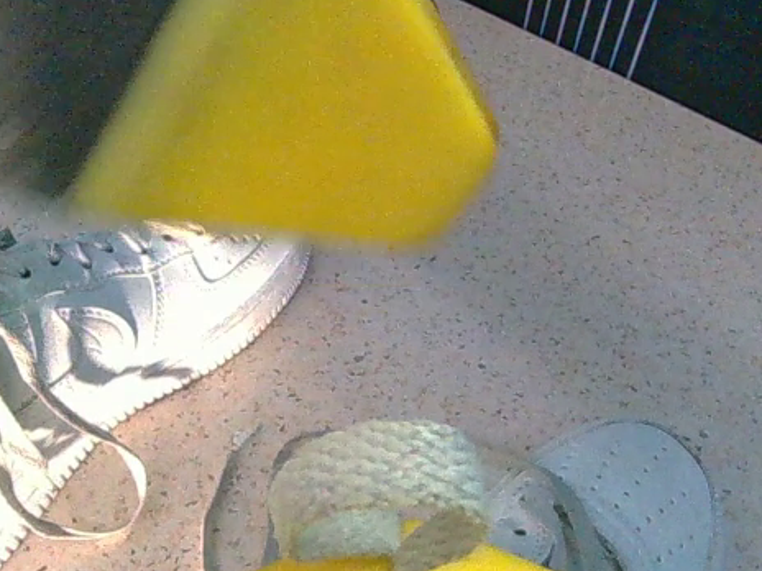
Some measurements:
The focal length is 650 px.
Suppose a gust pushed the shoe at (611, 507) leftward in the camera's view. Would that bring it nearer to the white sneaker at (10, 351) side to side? yes
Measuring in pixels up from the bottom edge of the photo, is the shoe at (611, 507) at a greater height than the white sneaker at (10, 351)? no
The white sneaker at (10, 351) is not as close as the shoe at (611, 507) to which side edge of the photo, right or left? right
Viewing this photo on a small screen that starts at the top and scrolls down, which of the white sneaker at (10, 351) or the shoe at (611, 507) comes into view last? the shoe
